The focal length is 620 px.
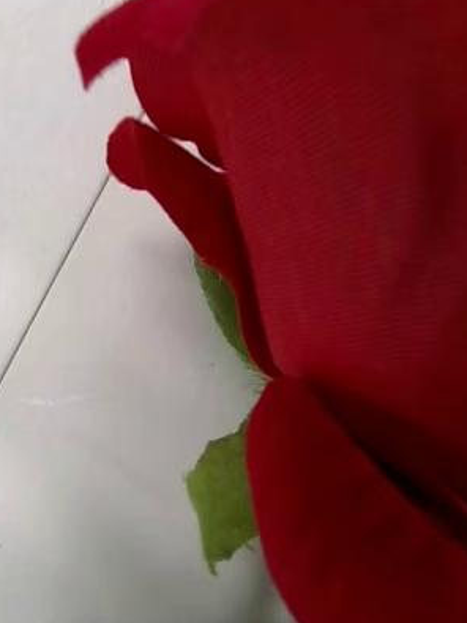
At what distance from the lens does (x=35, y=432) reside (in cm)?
9.0

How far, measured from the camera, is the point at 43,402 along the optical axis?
8.9cm

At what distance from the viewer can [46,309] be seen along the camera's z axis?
8.9 centimetres

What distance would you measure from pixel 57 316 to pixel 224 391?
0.087ft

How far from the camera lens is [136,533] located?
9.1 centimetres

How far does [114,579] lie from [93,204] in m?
0.057

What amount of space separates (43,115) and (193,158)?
3.6cm

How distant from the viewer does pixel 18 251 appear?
3.46 inches

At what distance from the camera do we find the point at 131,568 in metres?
0.092

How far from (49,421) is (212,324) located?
2.8cm

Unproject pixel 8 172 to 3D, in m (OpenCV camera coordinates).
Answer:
(-0.032, -0.019, 0.087)

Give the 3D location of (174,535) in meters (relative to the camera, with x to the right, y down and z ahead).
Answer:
(-0.009, 0.034, 0.092)

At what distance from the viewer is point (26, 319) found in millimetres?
89

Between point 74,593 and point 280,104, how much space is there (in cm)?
7.9

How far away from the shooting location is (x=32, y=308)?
0.290 ft

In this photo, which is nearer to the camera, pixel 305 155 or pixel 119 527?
pixel 305 155

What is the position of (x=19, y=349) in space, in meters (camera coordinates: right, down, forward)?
(-0.031, 0.006, 0.089)

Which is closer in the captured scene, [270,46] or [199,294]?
[270,46]

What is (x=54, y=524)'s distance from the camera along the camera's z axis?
0.091 meters

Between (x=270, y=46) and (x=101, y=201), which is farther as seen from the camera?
(x=101, y=201)
